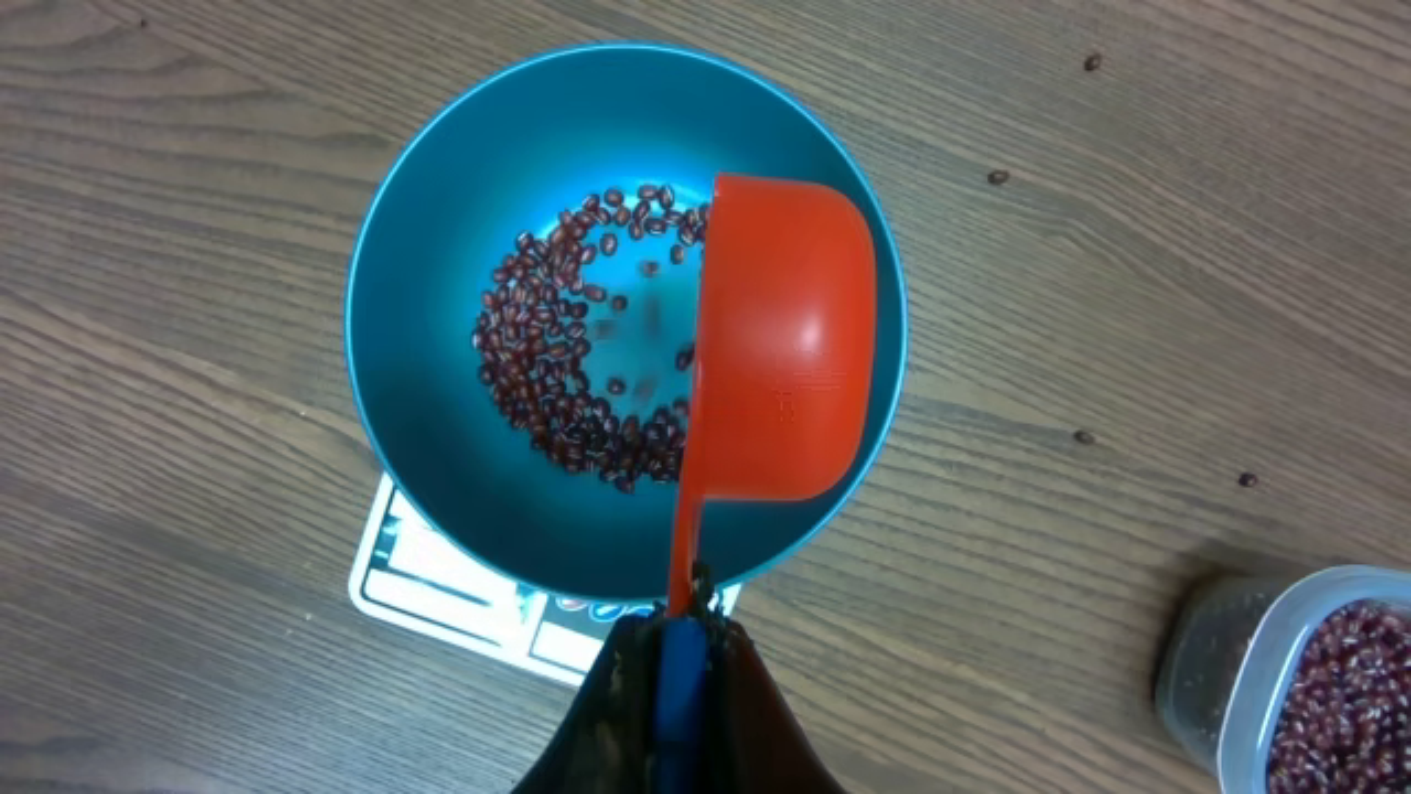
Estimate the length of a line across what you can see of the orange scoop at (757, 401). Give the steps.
True span ≈ 2.9 cm
Edge pixels: (692, 394), (865, 413)
Span in pixels = √((865 - 692)² + (413 - 394)²) = 174 px
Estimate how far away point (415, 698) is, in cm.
30.9
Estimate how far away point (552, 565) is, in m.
0.224
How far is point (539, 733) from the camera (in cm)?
31.3
